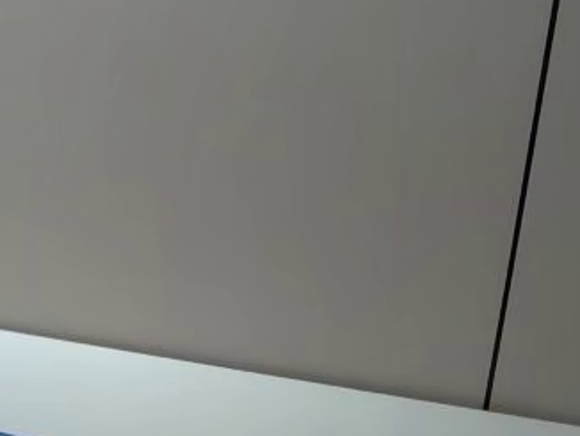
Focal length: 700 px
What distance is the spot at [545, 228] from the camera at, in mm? 533 mm.
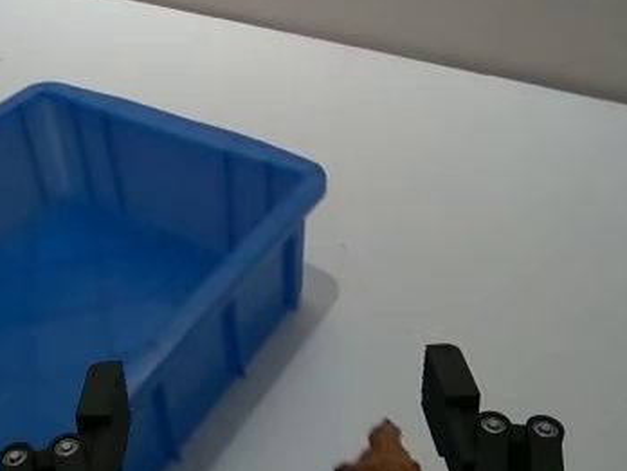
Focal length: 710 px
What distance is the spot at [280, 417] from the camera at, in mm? 304 mm.
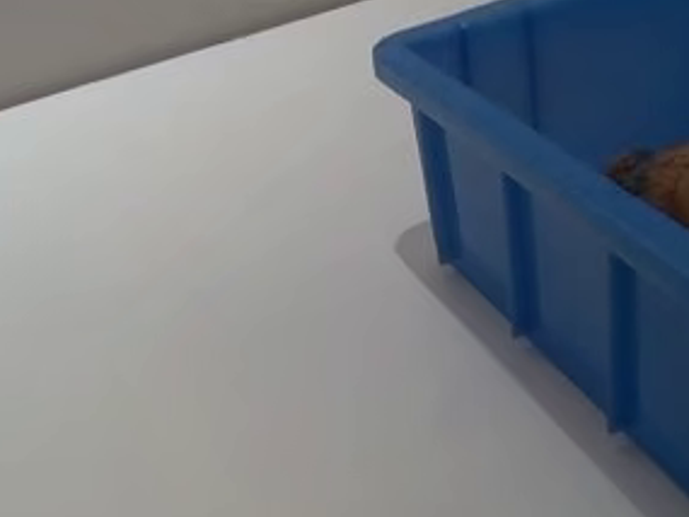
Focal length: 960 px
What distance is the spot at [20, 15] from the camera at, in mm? 484 mm.
